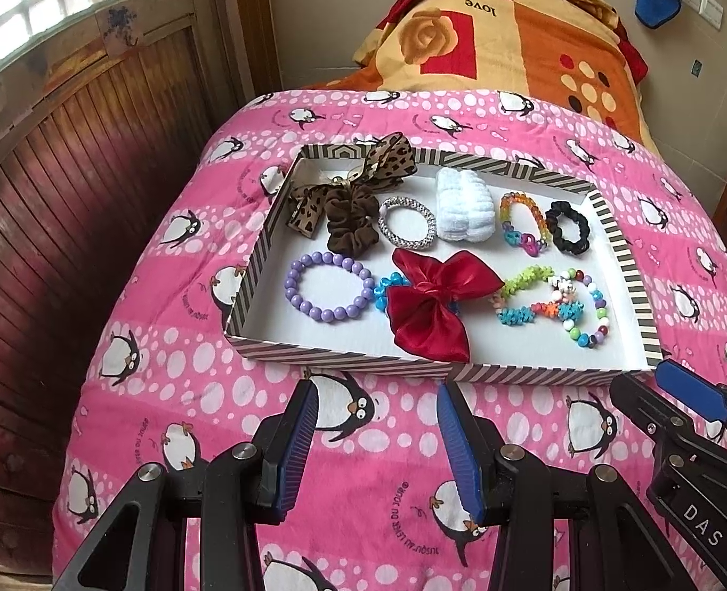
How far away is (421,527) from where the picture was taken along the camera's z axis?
162mm

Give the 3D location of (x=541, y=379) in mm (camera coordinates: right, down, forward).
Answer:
(121, 56, 196)

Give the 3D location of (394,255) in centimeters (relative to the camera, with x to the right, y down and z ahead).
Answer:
(2.4, -3.0, 24.8)

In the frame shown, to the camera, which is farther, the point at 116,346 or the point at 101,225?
the point at 101,225

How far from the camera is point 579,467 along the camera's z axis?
17.2 centimetres

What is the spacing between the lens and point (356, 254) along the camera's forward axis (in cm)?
26.9

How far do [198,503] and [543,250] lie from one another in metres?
0.32

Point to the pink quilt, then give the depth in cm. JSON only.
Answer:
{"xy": [381, 497], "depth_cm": 17.4}

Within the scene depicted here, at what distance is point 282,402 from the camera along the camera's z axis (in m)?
0.21

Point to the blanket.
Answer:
(513, 32)

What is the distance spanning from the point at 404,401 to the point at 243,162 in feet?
1.01

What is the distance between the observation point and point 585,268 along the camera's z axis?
0.27 metres

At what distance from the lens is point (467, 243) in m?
0.28

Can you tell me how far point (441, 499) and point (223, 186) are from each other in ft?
1.15

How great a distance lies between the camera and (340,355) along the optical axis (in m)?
0.19

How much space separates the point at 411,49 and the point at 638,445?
594mm

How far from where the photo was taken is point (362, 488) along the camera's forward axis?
0.582 feet

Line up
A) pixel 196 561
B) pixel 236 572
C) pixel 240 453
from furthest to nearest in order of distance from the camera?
pixel 196 561 → pixel 240 453 → pixel 236 572

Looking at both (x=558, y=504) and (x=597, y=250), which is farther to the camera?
(x=597, y=250)
